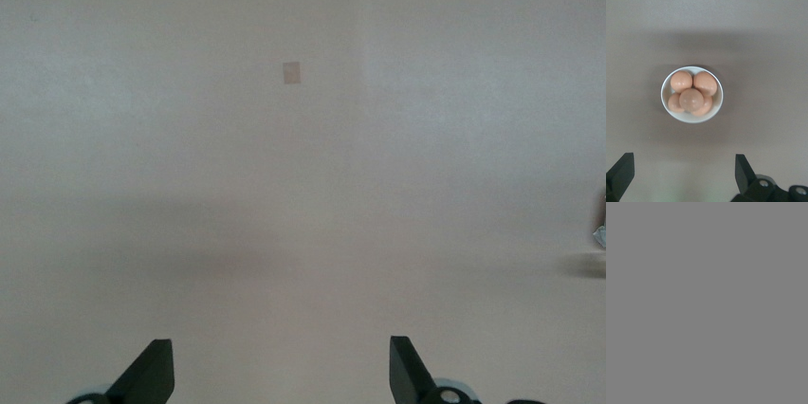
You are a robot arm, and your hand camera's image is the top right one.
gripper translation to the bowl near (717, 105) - Right: 5.2 cm / up: 1.9 cm / forward: 18.4 cm.
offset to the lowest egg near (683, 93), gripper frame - Left: 1.2 cm / up: 4.7 cm / forward: 14.7 cm.
